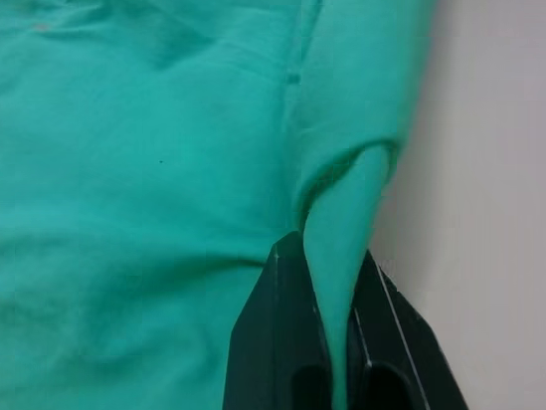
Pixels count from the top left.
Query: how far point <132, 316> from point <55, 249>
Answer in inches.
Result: Roughly 1.1 in.
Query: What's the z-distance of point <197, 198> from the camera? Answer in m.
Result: I'd estimate 0.100 m.
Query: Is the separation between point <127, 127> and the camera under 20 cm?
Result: Yes
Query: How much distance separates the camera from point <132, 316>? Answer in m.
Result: 0.090 m or so.
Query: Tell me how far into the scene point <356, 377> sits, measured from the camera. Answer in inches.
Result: 2.3 in or so.
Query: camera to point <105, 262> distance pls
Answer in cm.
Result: Maybe 9.4 cm.
